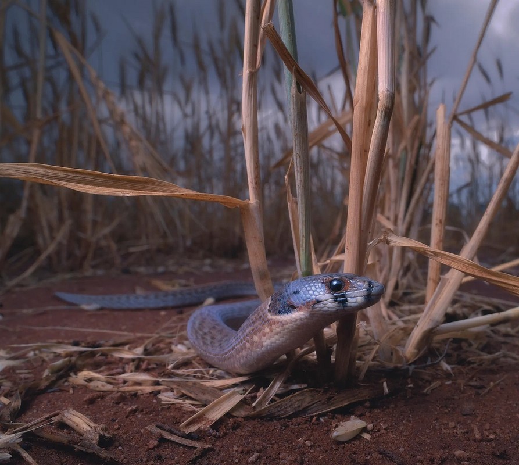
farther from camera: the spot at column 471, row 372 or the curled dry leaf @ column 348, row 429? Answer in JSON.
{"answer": "spot at column 471, row 372"}
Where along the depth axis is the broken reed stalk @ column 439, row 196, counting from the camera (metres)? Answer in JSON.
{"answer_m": 0.112}
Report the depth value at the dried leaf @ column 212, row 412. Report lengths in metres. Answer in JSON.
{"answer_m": 0.100}
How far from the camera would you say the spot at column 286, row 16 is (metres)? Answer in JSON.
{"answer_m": 0.095}
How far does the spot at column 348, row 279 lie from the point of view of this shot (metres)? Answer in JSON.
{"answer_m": 0.095}
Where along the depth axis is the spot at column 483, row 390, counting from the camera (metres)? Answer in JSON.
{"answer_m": 0.108}
